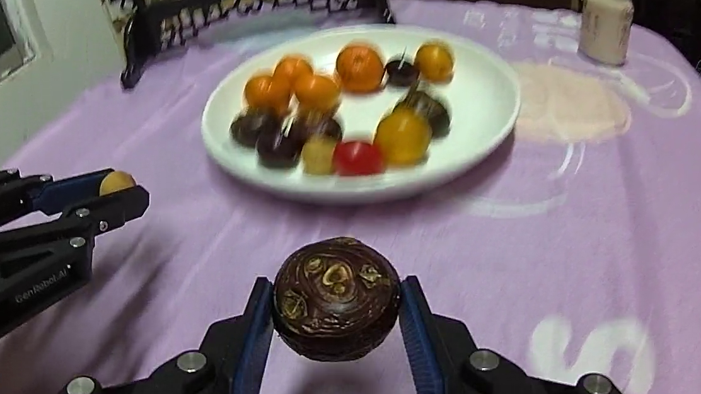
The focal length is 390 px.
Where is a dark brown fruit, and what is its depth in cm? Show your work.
Position in the image: (336, 289)
Opposite edges: (274, 299), (399, 299)
Size in the image = 399 - 274 = 125 px
Physical size ≈ 3.7 cm
Distance from the camera = focal length · physical size / size in the image = 390 · 3.7 / 125 = 11.5 cm
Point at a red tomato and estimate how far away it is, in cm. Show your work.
Position in the image: (357, 157)
Opposite edges: (332, 157), (382, 157)
Size in the image = 382 - 332 = 50 px
Physical size ≈ 3.1 cm
Distance from the camera = focal length · physical size / size in the image = 390 · 3.1 / 50 = 24.2 cm
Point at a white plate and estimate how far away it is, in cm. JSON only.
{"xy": [483, 92], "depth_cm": 30.8}
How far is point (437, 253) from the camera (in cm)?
21.2
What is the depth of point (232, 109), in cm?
32.9
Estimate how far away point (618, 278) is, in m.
0.173
